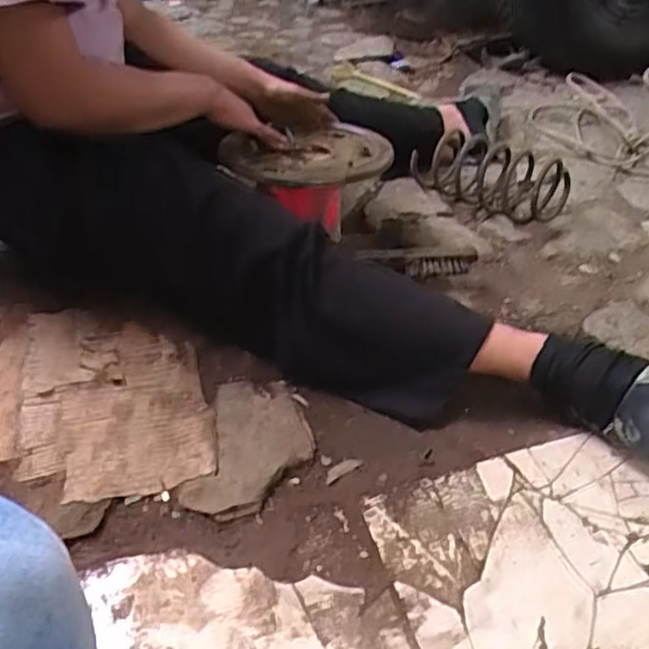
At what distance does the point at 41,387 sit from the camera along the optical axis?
93.2 centimetres

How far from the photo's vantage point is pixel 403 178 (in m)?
1.371

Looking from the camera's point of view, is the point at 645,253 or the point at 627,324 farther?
the point at 645,253

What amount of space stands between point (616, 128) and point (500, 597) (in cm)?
118.0

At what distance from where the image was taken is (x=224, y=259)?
3.170ft

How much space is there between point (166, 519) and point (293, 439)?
0.186 meters

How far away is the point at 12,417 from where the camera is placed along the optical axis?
36.05 inches

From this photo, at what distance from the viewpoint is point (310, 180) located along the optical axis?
3.520 ft

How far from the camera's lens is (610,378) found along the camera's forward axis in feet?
2.669

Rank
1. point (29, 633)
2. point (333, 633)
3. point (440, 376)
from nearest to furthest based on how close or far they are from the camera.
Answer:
point (29, 633), point (333, 633), point (440, 376)

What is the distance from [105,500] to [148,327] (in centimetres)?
31.3

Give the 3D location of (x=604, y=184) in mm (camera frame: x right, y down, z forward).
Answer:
(567, -284, 1367)

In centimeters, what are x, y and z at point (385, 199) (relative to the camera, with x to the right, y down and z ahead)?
(12.3, -25.3, 136.8)

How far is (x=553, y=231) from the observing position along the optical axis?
1228mm

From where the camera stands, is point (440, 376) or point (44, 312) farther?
point (44, 312)

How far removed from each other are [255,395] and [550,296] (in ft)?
1.646

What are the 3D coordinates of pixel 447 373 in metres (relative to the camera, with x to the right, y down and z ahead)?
(0.164, 0.065, 0.901)

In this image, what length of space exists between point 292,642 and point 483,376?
0.407m

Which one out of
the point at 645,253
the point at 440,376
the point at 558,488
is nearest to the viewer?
the point at 558,488

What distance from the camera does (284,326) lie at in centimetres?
101.1

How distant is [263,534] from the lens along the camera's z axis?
0.790 metres

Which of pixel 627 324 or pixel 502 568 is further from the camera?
pixel 627 324

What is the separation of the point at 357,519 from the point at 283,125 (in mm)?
696
